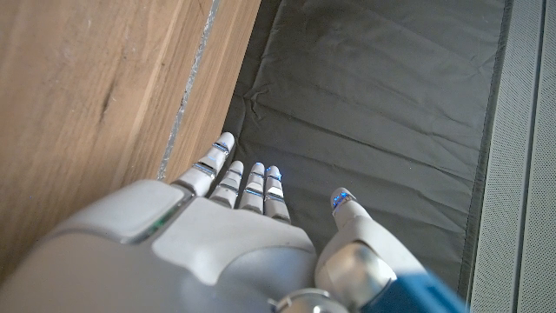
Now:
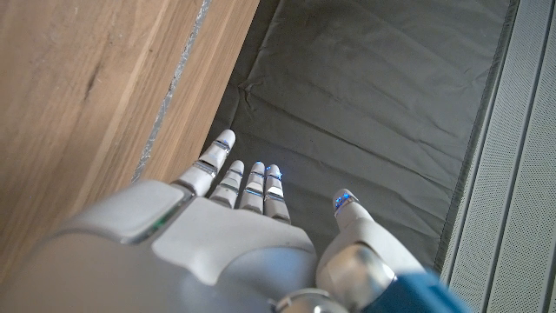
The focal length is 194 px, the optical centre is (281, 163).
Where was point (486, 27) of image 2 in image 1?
[487, 13]
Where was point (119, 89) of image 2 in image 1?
[134, 107]
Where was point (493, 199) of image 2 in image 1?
[509, 186]
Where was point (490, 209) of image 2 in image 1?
[507, 197]
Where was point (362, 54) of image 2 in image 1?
[365, 52]
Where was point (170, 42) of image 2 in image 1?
[181, 54]
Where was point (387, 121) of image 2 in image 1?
[397, 117]
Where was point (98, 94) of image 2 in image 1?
[113, 114]
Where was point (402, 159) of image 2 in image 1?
[417, 154]
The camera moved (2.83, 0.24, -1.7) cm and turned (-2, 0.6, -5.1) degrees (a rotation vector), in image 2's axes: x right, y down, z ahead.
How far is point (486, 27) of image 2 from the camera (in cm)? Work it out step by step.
In image 1: (487, 13)
Lens distortion: small, but non-square pixels can throw off triangulation
Depth ≈ 68.5 cm
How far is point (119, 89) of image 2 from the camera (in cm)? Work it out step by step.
In image 1: (134, 107)
Lens distortion: small
Without the rotation = (134, 107) rotated by (2, -0.6, 5.1) degrees = (135, 86)
Disparity in x = 135 - 119 = 16 px
Pixels from centre = 135 - 281 = -146 px
Depth = (focal length * move right - pixels from centre * move ahead) / disparity = (194 * 2.83 - (-146) * (-1.7)) / 16 = (549.02 - 248.2) / 16 = 300.82 / 16 = 18.8 cm
